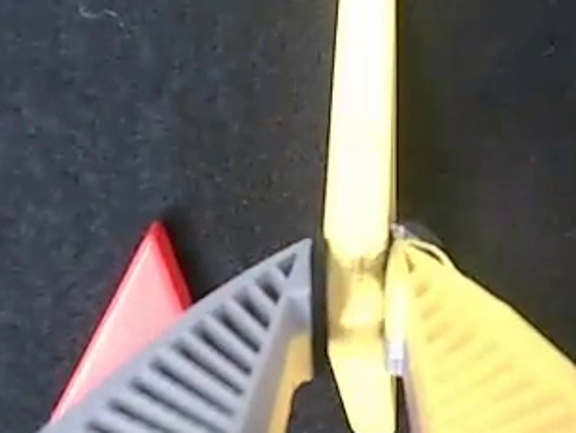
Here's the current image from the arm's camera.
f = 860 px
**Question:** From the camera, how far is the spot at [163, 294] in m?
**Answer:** 0.149

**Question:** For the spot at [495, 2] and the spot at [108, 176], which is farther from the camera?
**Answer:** spot at [108, 176]

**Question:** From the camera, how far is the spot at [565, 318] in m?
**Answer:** 0.144

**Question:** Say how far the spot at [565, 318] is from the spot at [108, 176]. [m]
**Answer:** 0.080

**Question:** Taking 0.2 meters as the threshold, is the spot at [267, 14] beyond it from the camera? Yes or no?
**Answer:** No

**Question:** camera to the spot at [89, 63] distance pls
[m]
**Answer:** 0.137

